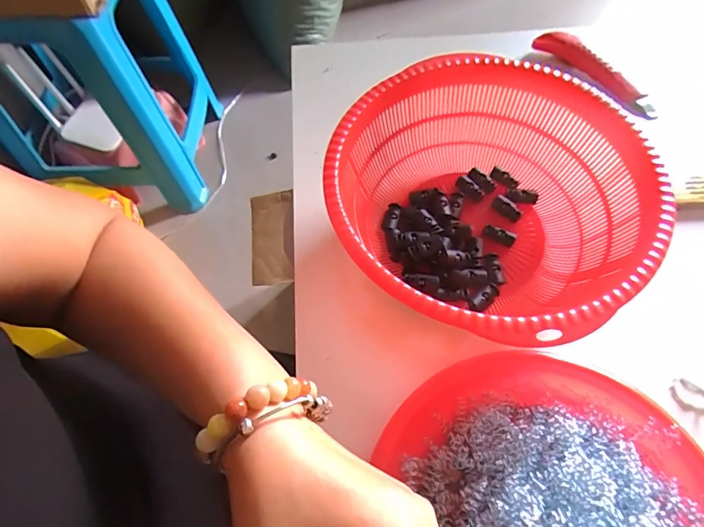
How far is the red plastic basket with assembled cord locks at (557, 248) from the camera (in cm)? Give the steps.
Endpoints: (323, 200), (675, 200)
Physical span ≈ 27.9 cm
Apparent span = 675 - 323 = 352 px
Focal length ≈ 430 px
Depth = focal length * physical span / apparent span = 430 * 27.9 / 352 = 34.1 cm
